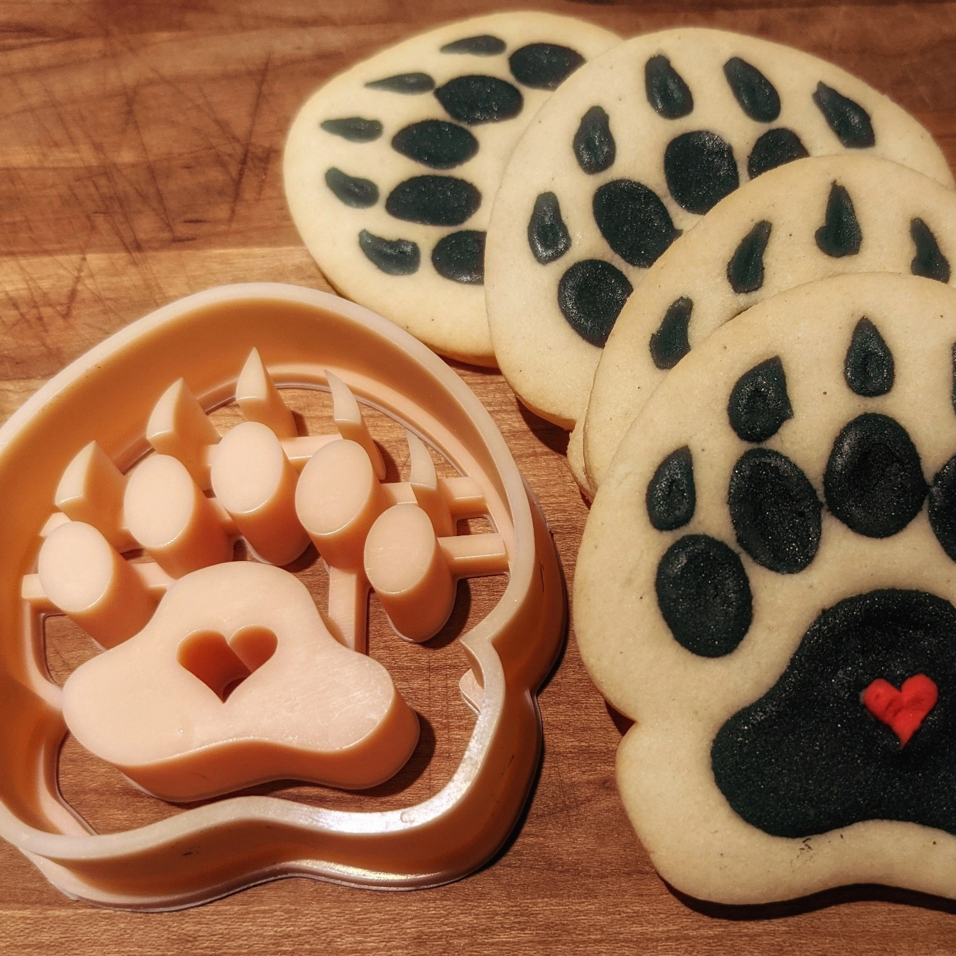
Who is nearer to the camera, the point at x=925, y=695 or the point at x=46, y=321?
The point at x=925, y=695
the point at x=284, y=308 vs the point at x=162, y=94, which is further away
The point at x=162, y=94
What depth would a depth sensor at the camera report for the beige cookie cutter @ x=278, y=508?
0.19 m
